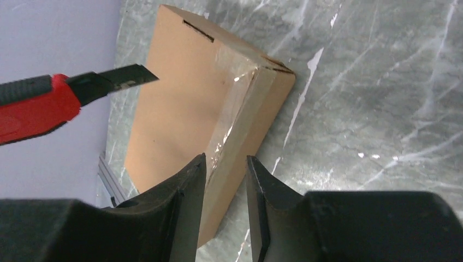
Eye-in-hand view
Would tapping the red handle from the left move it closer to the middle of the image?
yes
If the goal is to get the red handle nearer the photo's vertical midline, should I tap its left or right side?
left
